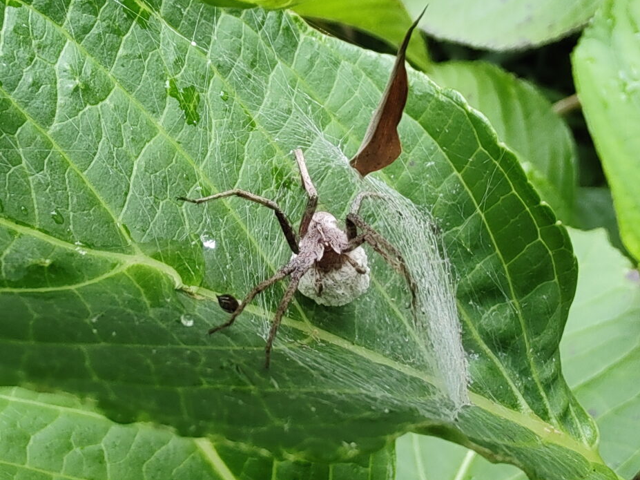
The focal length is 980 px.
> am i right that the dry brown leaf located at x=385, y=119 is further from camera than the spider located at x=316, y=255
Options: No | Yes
No
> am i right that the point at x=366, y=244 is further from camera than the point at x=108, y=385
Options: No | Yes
Yes
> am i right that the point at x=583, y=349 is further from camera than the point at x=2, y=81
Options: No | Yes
Yes
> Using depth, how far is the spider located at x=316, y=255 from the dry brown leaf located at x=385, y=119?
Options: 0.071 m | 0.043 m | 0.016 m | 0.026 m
0.043 m
